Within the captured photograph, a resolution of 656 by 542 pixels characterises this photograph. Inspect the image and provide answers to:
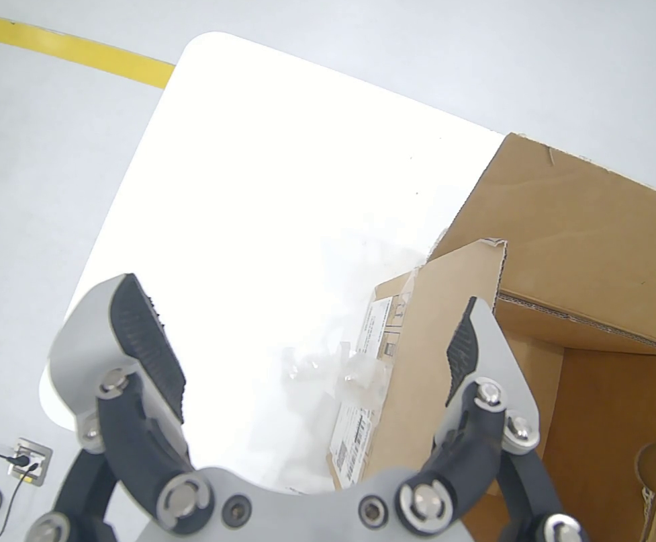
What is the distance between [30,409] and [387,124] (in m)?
1.26

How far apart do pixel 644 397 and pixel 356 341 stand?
324 mm

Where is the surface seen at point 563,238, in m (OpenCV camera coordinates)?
(0.182, -0.025, 0.254)

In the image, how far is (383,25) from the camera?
130.4 cm

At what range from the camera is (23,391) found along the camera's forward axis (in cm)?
87.7

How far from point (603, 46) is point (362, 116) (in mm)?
1811

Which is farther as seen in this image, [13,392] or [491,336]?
[13,392]

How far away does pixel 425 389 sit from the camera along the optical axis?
19.6cm

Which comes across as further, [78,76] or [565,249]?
[78,76]

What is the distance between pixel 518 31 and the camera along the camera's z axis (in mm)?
1418

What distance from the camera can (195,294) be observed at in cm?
41.1

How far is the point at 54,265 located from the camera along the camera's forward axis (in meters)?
0.96

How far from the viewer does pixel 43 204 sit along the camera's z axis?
0.98m

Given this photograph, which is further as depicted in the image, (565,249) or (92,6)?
(92,6)

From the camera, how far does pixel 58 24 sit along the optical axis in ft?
3.67

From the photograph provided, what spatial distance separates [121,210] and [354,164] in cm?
33.3

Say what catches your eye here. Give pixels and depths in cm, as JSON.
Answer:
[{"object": "square floor socket", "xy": [27, 460], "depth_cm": 84.8}]

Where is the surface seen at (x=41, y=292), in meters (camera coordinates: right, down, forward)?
(-0.916, 0.067, 0.935)
